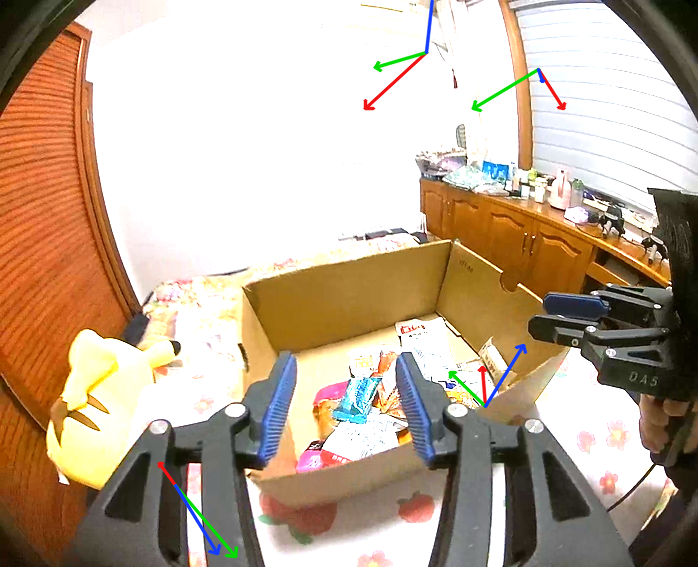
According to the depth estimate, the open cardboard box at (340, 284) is 0.35 metres from the camera.
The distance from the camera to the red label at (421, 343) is 0.36 metres.
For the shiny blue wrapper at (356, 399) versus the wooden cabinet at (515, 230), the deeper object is the wooden cabinet.
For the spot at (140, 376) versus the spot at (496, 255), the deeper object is the spot at (496, 255).
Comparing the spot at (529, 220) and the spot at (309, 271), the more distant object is the spot at (529, 220).
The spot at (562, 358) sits 0.20 metres from the camera.
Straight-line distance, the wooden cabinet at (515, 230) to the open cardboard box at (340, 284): 1.40 metres.
